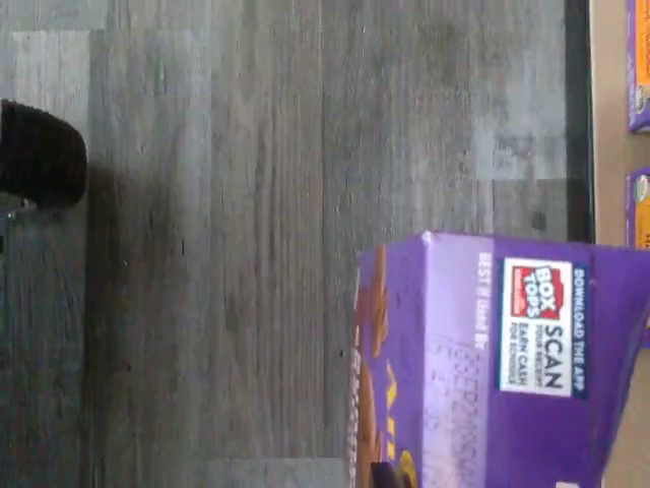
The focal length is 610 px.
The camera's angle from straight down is 5°.
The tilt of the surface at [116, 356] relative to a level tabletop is 0°.
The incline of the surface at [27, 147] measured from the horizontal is 89°.
